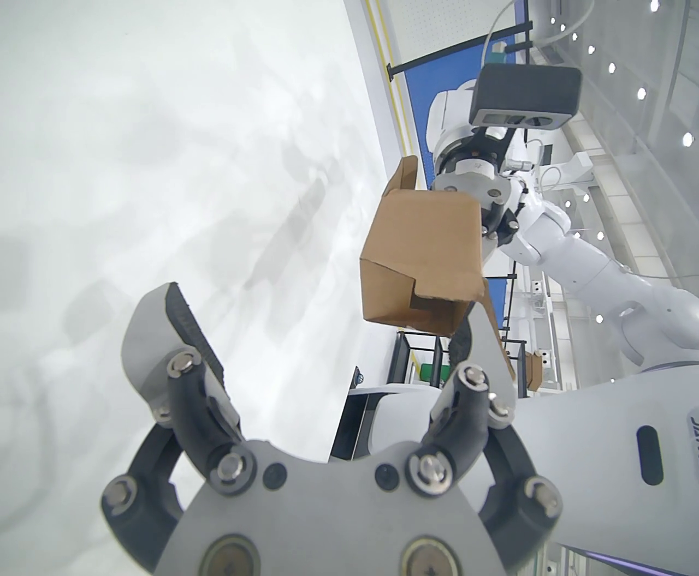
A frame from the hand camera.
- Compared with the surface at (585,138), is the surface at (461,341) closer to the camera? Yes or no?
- yes
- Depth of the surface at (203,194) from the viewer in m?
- 0.20m
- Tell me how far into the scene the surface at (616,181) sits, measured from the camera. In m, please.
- 3.82m
